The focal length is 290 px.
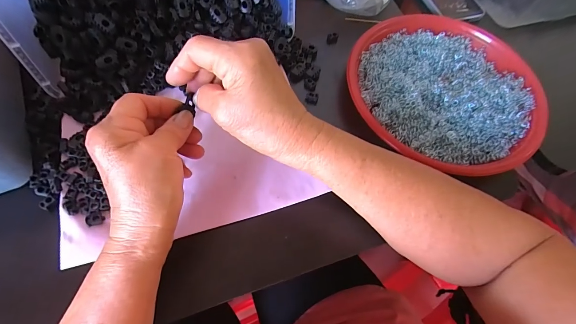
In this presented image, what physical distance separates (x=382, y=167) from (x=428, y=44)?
0.249 meters

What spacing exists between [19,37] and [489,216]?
0.460m

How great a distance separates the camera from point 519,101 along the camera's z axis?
350mm

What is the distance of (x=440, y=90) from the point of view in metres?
0.357

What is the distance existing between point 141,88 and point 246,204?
0.191 metres

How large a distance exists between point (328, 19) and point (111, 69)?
30.6 centimetres

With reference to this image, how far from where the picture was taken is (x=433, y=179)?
0.250 meters

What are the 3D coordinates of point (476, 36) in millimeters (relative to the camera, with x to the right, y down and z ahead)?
(261, -174, 405)

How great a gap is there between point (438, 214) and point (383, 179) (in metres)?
0.054

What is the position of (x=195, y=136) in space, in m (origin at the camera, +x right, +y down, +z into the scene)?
(-0.089, -0.025, 0.284)

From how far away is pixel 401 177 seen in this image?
242 millimetres

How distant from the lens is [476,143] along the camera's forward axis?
12.91 inches

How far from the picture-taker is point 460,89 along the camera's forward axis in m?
0.359

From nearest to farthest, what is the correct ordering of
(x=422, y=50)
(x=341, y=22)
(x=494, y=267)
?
(x=494, y=267)
(x=422, y=50)
(x=341, y=22)

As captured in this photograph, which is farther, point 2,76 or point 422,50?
point 422,50

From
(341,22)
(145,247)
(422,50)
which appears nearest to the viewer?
(145,247)

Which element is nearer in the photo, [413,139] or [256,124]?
[256,124]

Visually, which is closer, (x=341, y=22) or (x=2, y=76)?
(x=2, y=76)

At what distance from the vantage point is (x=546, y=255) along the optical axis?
22.5cm

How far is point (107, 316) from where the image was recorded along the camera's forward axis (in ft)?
0.649

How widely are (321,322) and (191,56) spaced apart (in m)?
0.347

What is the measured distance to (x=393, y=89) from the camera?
0.346 meters

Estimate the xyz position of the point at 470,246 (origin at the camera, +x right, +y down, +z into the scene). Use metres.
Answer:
(0.149, 0.069, 0.240)
